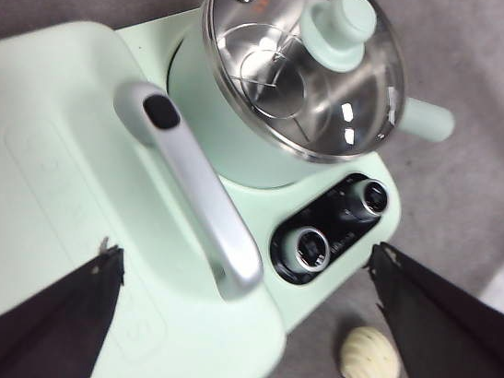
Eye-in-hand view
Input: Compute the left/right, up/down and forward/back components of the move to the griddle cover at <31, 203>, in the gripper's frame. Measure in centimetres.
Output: The gripper should go 12.1 cm to the left, 3.4 cm down and 10.4 cm forward.
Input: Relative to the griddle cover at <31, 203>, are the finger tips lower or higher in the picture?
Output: In the picture, the finger tips appear lower than the griddle cover at <31, 203>.
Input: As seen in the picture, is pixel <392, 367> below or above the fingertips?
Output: Pixel <392, 367> appears below the fingertips in the picture.
